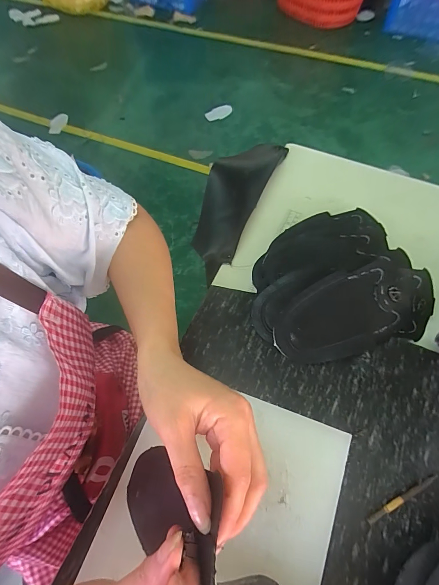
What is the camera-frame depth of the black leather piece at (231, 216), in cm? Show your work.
Edge pixels: (279, 144), (206, 284)
Physical size parallel to the image plane ≈ 22.5 cm
Apparent size = √((279 - 206)² + (284 - 144)²) = 158 px
Focal length ≈ 310 px
Depth = focal length × physical size / apparent size = 310 × 22.5 / 158 = 44.1 cm
